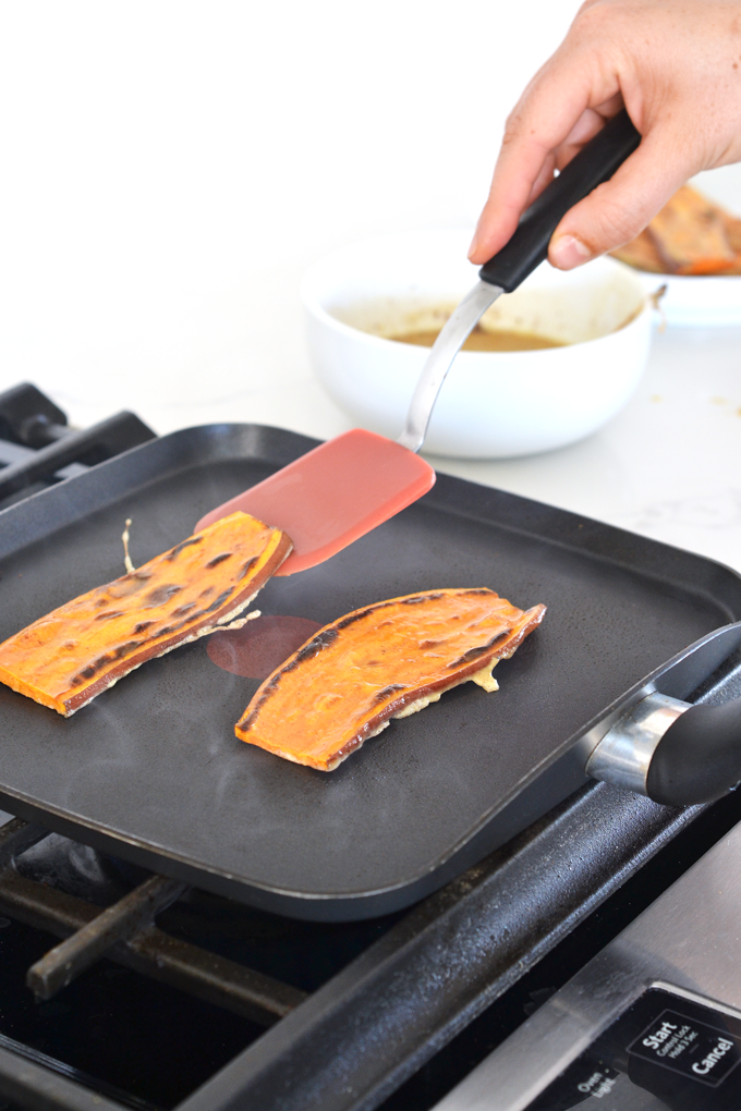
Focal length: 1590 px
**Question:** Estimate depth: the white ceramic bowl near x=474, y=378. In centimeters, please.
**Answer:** approximately 69.4 cm

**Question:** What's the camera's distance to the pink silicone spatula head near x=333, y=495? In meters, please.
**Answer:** approximately 0.622 m

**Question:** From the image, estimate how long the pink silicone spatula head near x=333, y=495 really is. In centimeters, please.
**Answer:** approximately 9.4 cm

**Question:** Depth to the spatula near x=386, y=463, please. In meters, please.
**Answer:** approximately 0.626 m

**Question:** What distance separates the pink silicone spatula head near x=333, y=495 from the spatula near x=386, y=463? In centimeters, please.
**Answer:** approximately 2.4 cm

